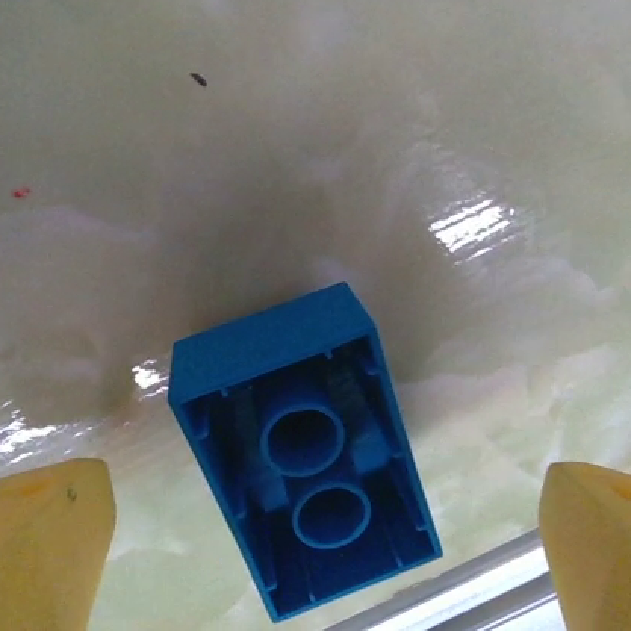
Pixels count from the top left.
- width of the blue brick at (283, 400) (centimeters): 3.1
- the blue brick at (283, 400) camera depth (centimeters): 9.1
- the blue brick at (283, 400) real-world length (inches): 2.0
